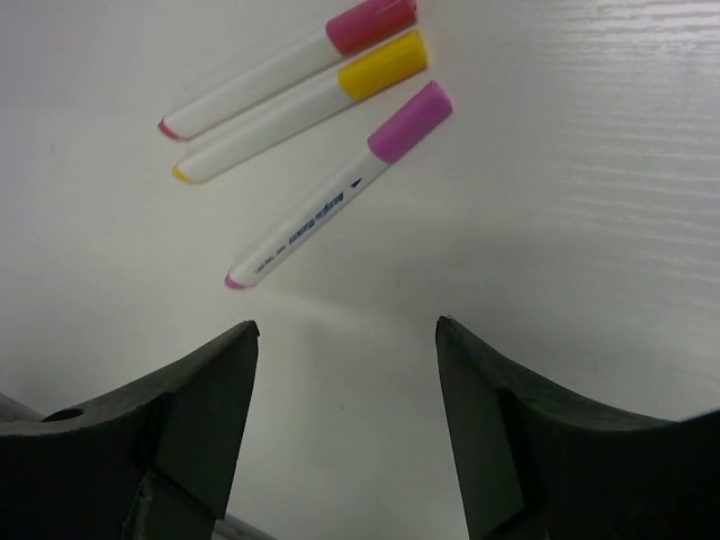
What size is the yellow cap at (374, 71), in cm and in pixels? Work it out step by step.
True size: about 3.1 cm
Edges: (342, 88), (424, 47)
Size in the image = sqrt((424 - 342)^2 + (88 - 47)^2) = 92 px
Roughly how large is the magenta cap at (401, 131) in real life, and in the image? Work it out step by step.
True size: about 3.0 cm
Edges: (376, 154), (444, 94)
Size in the image = sqrt((444 - 376)^2 + (154 - 94)^2) = 91 px
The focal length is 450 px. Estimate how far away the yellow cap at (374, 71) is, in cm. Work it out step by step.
Distance from the camera = focal length * true size / size in the image = 450 * 3.1 / 92 = 15.2 cm
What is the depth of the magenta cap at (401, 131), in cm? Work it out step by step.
Distance from the camera = focal length * true size / size in the image = 450 * 3.0 / 91 = 14.8 cm
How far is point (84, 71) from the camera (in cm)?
22.1
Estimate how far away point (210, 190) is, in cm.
20.2
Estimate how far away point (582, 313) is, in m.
0.146
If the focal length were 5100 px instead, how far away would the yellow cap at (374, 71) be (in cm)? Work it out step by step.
Distance from the camera = focal length * true size / size in the image = 5100 * 3.1 / 92 = 171.8 cm
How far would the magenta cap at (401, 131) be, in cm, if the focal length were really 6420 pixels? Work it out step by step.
Distance from the camera = focal length * true size / size in the image = 6420 * 3.0 / 91 = 211.6 cm
